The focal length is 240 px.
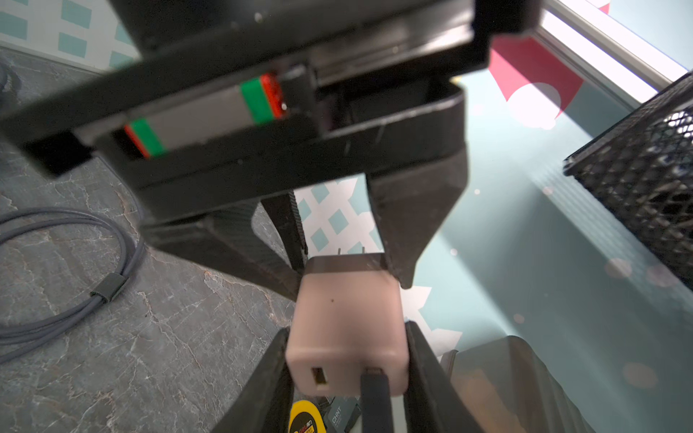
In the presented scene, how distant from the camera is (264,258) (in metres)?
0.080

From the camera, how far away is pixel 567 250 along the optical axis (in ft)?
0.819

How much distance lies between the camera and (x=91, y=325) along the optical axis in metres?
0.211

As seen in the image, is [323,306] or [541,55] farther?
[541,55]

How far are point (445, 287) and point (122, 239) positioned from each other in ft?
1.240

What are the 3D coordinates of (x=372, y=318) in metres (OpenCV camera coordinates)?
(0.011, 0.034, 0.081)

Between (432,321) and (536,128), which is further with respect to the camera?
(432,321)

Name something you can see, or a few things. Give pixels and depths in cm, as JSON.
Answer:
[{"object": "grey block", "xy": [338, 414], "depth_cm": 28.0}]

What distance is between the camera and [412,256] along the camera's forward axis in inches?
2.95

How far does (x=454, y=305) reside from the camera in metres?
0.311

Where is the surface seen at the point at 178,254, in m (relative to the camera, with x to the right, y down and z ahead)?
(-0.042, 0.011, 0.063)

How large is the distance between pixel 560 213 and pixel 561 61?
13.6 cm

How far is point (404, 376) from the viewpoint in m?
0.077

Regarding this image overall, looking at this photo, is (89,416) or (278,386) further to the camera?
(89,416)

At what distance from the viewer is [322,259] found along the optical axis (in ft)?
0.341

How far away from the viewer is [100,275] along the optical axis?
234 millimetres

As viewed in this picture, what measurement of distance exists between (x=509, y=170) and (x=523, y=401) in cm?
20.4

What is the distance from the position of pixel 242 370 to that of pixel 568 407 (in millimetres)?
311
